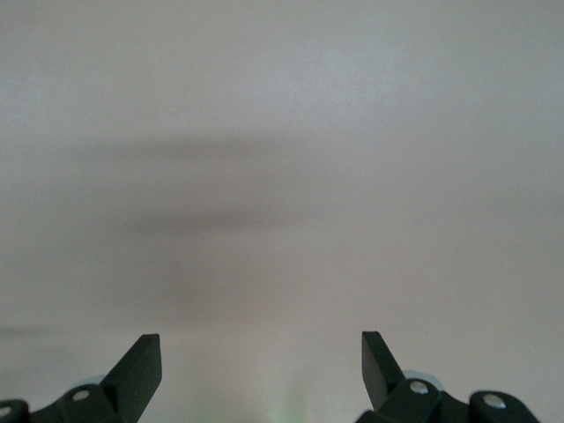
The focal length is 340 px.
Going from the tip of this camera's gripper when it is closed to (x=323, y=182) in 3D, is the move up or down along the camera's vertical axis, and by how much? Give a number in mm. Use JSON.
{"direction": "up", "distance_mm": 105}

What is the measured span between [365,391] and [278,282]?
0.28m

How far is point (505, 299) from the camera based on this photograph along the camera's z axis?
0.58 metres

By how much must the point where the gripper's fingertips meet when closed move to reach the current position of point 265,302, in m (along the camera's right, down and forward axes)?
(-0.021, 0.092, 0.413)

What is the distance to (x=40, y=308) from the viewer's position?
22.53 inches

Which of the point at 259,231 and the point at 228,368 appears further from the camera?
the point at 228,368

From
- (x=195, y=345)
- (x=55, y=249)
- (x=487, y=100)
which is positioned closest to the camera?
(x=487, y=100)

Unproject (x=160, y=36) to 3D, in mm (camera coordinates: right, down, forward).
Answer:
(-167, -239, 458)

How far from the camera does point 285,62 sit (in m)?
0.47

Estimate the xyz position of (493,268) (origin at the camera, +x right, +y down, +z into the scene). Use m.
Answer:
(0.350, 0.093, 0.566)

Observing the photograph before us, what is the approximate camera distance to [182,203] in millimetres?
525

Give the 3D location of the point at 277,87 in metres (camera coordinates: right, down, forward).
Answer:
(-0.010, -0.176, 0.480)

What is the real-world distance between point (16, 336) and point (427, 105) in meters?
0.77

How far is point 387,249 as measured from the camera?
1.817 ft

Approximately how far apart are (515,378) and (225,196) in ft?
2.07

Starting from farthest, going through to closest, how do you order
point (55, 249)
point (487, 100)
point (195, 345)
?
point (195, 345) → point (55, 249) → point (487, 100)

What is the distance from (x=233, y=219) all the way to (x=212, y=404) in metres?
0.37

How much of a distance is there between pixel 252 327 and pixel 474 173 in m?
0.44

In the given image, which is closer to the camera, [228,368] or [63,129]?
[63,129]

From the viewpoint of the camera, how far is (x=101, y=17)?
45.0 cm

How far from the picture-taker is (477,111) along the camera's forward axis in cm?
49.4

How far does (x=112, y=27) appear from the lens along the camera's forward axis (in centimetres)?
45.4

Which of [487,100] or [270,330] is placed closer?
[487,100]

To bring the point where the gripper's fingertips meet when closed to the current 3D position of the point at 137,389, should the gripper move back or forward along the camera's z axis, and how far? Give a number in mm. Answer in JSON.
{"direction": "back", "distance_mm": 38}

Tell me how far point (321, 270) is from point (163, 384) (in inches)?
14.28

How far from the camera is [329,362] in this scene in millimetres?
614

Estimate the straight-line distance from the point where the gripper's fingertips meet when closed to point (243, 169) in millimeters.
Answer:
373
